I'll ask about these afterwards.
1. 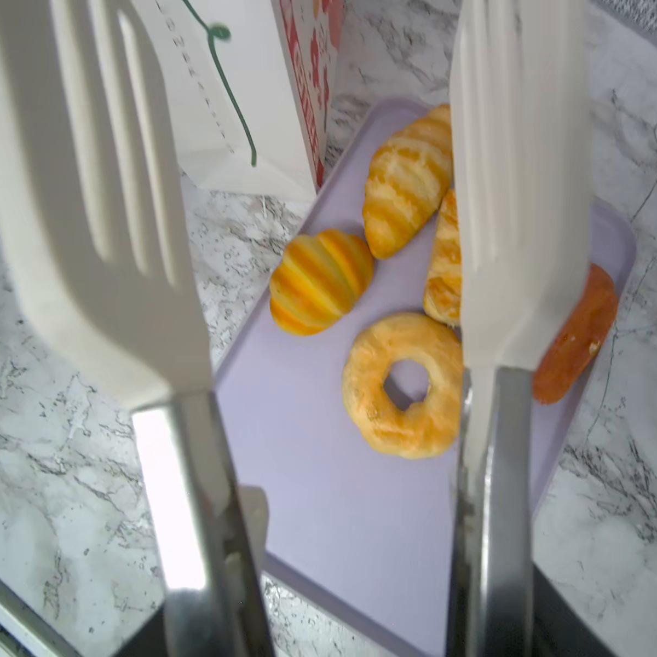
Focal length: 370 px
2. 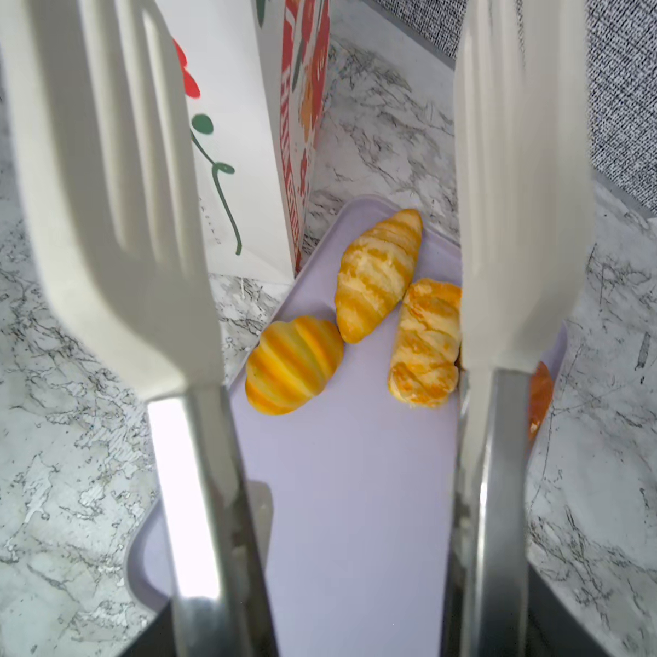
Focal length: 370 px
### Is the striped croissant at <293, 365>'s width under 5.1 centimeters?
no

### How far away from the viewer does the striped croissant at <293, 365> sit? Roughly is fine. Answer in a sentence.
Seen from the camera, the striped croissant at <293, 365> lies at a depth of 29 centimeters.

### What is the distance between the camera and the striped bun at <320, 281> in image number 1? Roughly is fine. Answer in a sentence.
The striped bun at <320, 281> in image number 1 has a depth from the camera of 27 centimeters.

